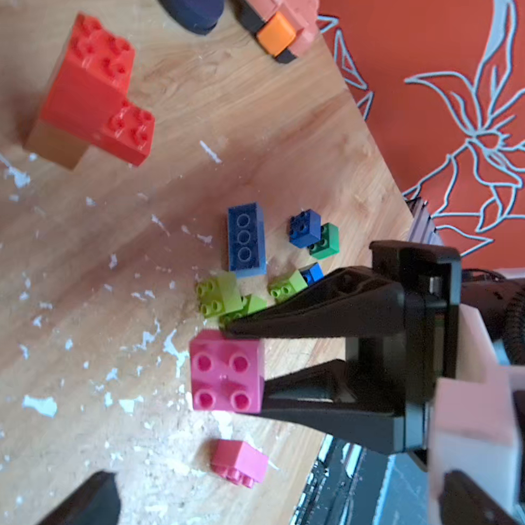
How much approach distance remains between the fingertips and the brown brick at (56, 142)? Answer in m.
0.19 m
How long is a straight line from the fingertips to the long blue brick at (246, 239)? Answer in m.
0.28 m
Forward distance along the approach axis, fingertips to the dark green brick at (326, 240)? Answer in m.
0.34 m
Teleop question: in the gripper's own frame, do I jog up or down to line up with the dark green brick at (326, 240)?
down
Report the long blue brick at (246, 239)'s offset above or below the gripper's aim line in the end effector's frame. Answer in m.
down by 0.03 m
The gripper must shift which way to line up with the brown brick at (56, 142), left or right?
left
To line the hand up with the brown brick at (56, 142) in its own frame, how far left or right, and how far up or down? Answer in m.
left by 0.15 m, then up by 0.06 m
